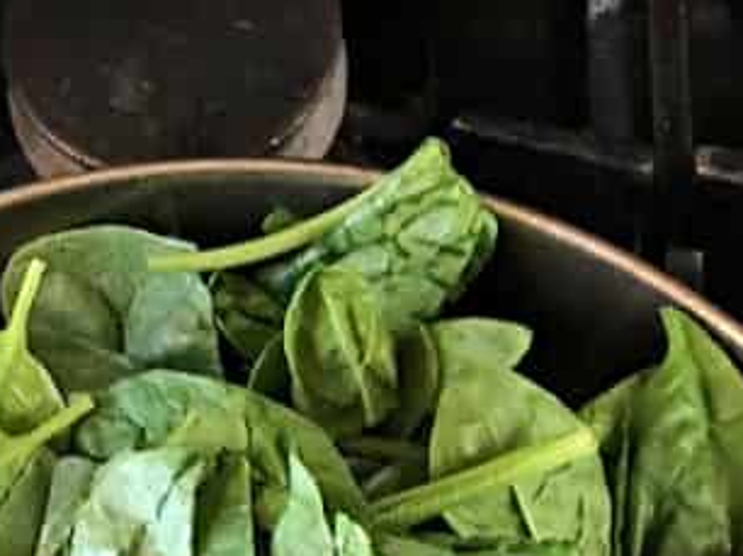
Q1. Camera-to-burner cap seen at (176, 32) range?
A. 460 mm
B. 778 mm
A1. B.

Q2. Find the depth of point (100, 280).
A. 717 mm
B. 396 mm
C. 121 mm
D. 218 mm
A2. A.

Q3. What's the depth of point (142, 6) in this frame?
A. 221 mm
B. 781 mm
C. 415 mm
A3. B.

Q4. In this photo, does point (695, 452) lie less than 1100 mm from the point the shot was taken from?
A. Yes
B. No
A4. A.

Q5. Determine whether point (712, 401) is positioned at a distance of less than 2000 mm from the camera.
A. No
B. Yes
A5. B.

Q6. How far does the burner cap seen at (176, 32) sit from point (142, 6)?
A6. 10 mm.

